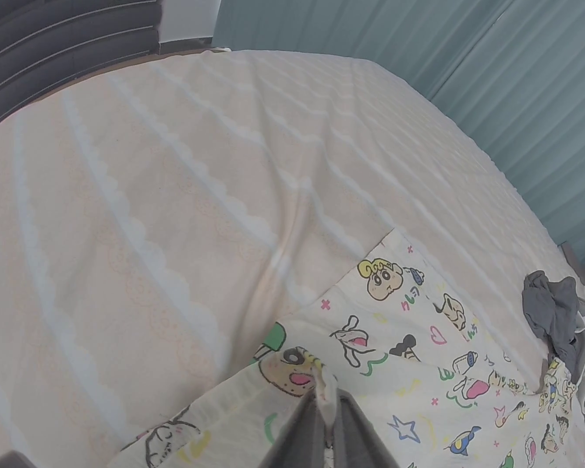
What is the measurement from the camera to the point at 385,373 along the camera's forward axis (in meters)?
0.134

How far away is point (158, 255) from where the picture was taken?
15.2 cm

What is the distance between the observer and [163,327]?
0.416 ft

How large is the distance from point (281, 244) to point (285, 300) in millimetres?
46

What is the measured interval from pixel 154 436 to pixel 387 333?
168 mm

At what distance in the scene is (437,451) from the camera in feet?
0.334

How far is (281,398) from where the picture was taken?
0.097 m

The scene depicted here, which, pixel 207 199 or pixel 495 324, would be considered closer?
pixel 207 199

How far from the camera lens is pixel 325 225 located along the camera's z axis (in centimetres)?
21.5

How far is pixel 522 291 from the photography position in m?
0.299

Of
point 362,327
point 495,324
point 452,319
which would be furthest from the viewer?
point 495,324

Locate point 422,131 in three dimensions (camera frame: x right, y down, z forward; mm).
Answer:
(337, -291, 537)

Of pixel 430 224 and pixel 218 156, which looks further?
pixel 430 224

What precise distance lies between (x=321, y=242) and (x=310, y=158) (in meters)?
0.113

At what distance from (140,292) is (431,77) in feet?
4.795

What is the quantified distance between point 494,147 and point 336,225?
4.497 feet

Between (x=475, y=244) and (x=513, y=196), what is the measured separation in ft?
2.247

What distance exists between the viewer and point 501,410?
4.93 inches

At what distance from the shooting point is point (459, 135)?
745 mm

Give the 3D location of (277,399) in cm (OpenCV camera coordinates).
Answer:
(-1.0, 8.3, 9.7)

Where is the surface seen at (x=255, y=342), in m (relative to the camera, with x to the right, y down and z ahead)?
(-0.026, 0.069, 0.136)

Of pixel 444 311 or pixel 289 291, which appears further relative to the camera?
pixel 444 311

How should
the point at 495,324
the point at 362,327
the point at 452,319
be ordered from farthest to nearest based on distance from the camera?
1. the point at 495,324
2. the point at 452,319
3. the point at 362,327
